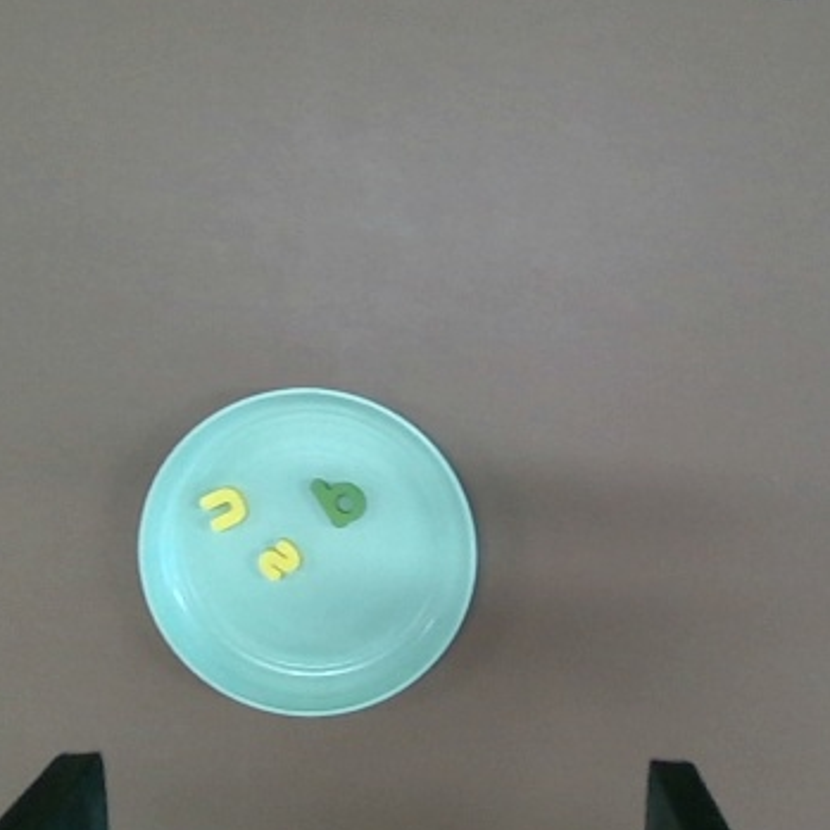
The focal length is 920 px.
Work out how far left or right the blue plate @ (305, 529) is from the claw. Use cm. Format: JSON Positive means left.
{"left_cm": 7.1}
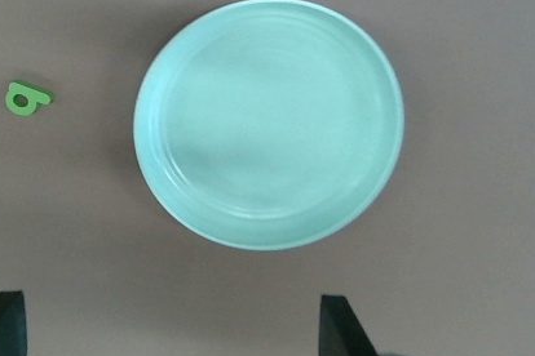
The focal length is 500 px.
Work out how far left or right the blue plate @ (269, 112) is from the claw. Use cm. Format: JSON Positive means left.
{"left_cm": -5.8}
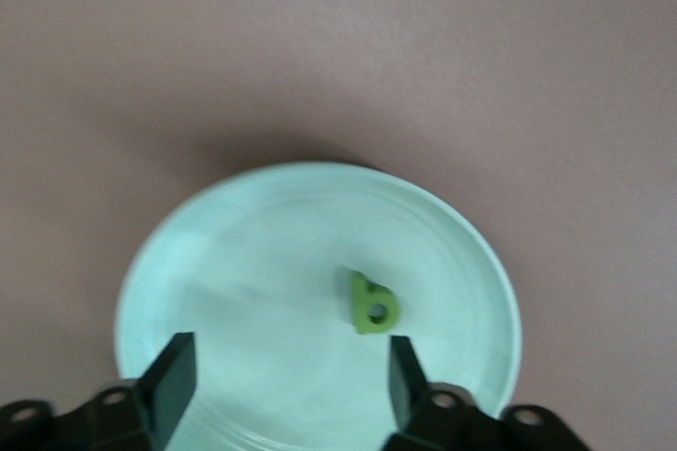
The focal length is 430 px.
Work out how far left or right the green plate @ (247, 267) is from the claw. Use cm. Format: JSON Positive means left.
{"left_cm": 2.8}
